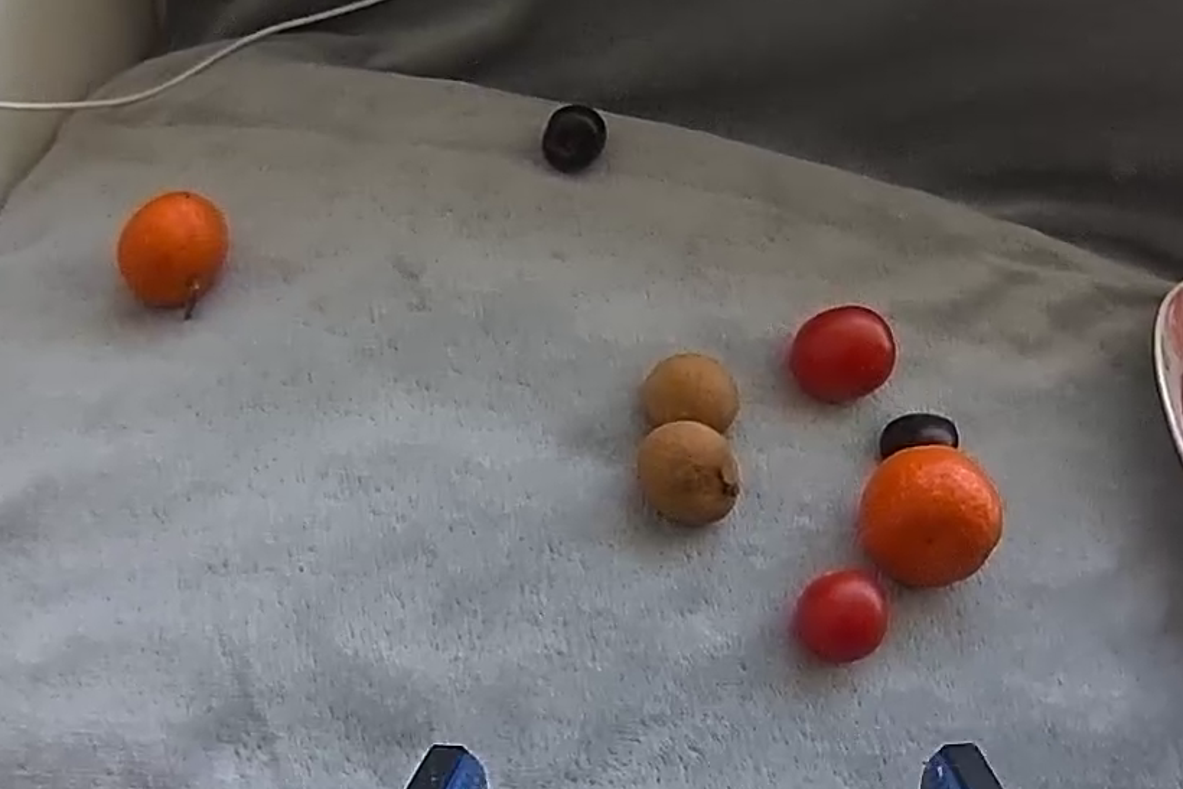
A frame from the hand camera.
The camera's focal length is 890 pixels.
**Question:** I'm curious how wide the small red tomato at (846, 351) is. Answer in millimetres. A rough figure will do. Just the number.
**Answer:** 34

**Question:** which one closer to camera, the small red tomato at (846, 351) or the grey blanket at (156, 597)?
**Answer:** grey blanket

